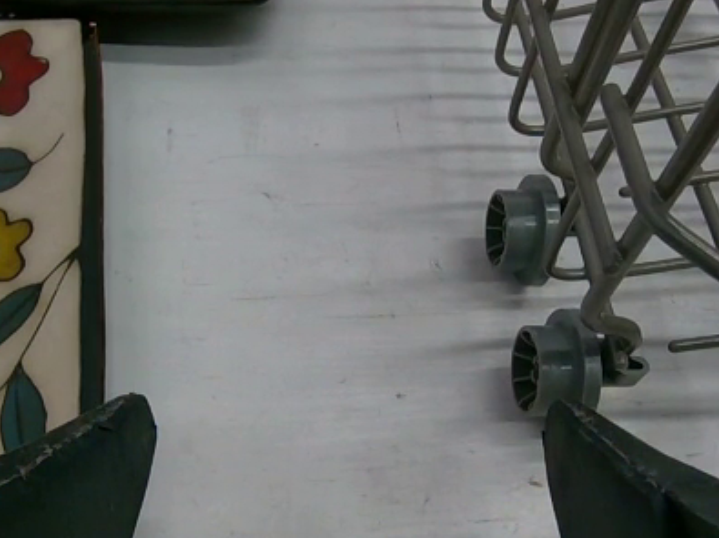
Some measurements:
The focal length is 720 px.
Camera-to-pixel x=348, y=529 range?
[A] 19.1 cm
[B] 10.4 cm
A
Not the pixel distance, the real one: how far is pixel x=244, y=11 from pixel x=503, y=169?
[A] 4.3 cm
[B] 7.6 cm
[C] 24.0 cm
[D] 13.5 cm
D
Distance of pixel x=683, y=253 from the lens?
[A] 13.6 cm
[B] 29.0 cm
[C] 62.0 cm
[D] 6.3 cm
A
depth check: pixel x=525, y=206 beyond pixel x=244, y=11?
[A] No
[B] Yes
A
